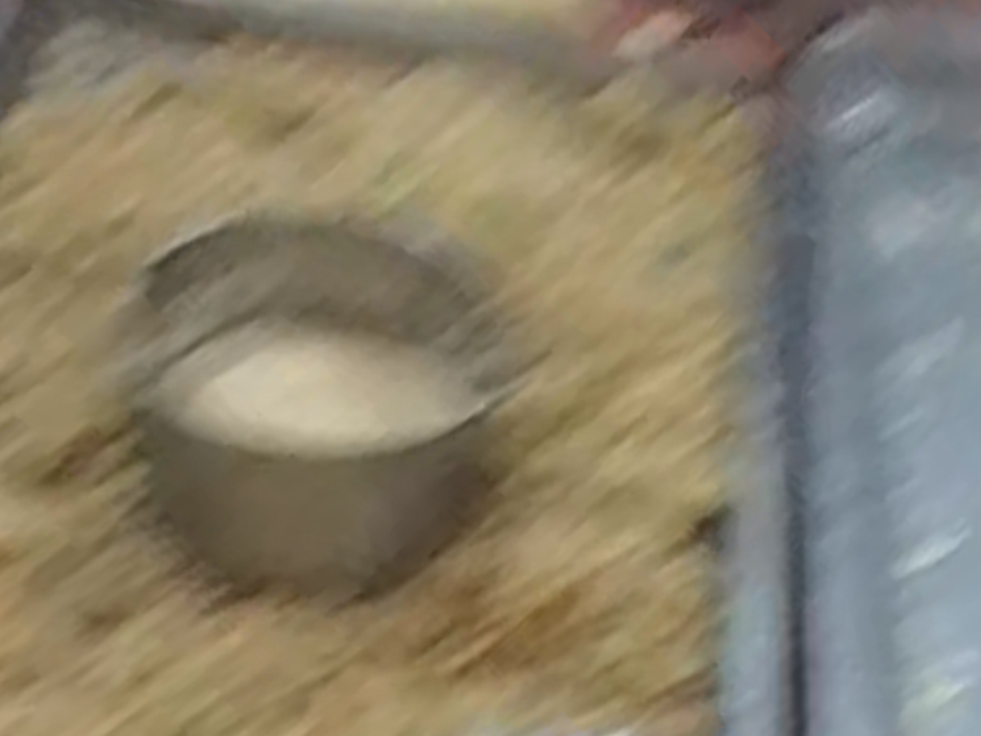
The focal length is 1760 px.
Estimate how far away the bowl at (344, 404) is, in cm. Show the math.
Edges: (119, 373), (521, 373)
Real size ~ 15.7 cm
Size in pixels = 521 - 119 = 402 px
Depth = focal length * real size / size in pixels = 1760 * 15.7 / 402 = 68.7 cm
